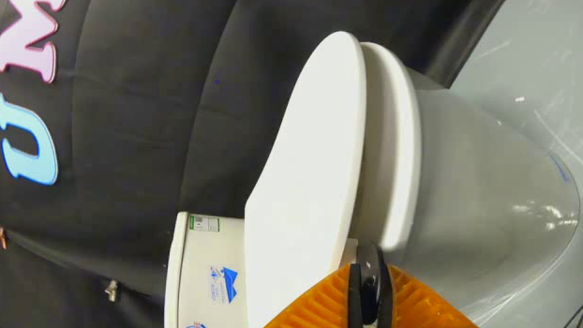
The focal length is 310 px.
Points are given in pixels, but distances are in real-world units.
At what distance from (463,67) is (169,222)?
39.74 inches

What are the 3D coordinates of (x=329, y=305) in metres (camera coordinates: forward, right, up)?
(0.106, 0.011, -0.062)

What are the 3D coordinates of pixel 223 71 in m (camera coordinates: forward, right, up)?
(0.659, -0.163, 0.232)

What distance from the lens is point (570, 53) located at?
0.350 meters

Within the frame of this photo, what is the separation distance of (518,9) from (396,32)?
0.313 m

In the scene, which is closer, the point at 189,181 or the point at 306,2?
the point at 306,2

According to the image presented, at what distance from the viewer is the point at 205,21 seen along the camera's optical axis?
0.580 m

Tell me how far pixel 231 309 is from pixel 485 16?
2.975 feet

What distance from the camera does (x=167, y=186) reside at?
85.1cm

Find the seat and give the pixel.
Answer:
(392, 143)

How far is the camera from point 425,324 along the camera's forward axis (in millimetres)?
84

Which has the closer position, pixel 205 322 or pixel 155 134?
pixel 205 322

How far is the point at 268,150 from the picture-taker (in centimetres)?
80.1

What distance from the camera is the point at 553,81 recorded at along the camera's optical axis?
1.277ft

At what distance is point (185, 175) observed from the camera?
833 millimetres

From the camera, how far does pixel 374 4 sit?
0.570 m

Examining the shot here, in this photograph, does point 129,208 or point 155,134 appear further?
point 129,208

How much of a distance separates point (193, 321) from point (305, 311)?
0.424 meters
